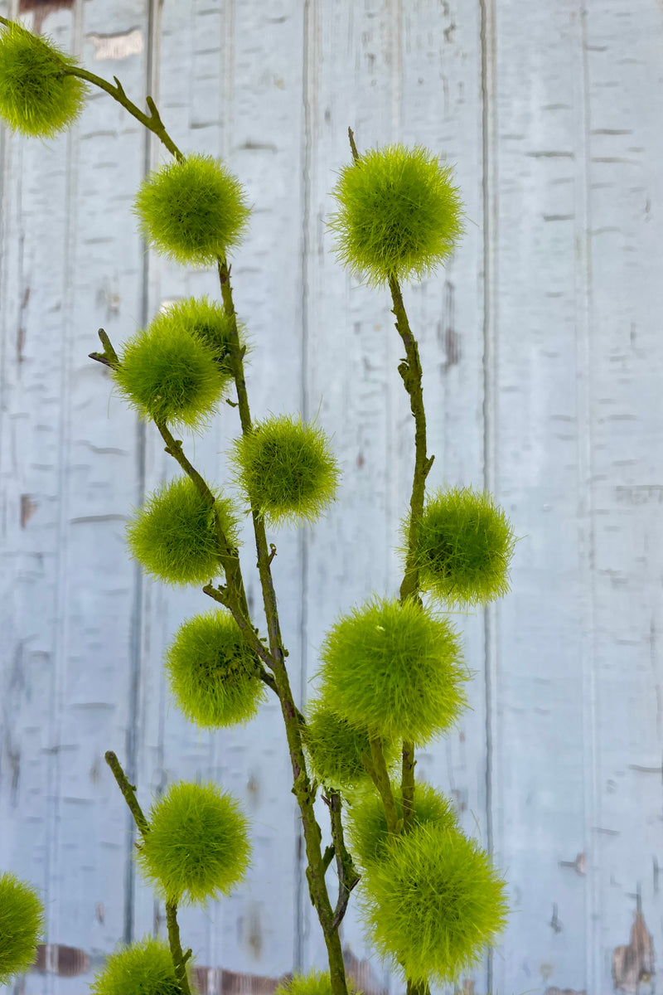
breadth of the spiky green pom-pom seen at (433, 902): 4.3 centimetres.
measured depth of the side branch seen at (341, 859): 33.8 centimetres.
